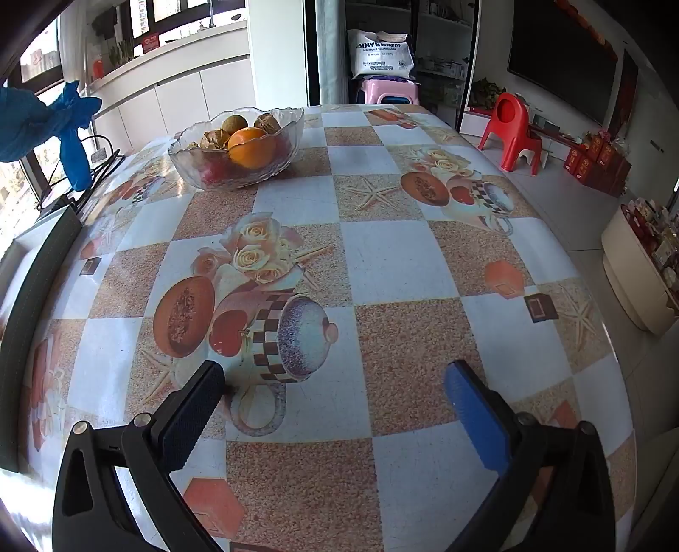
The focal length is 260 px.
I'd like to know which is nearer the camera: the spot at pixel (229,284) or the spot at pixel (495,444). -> spot at pixel (495,444)
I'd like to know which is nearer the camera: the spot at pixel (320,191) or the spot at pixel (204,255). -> spot at pixel (204,255)
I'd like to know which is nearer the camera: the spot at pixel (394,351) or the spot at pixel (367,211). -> spot at pixel (394,351)
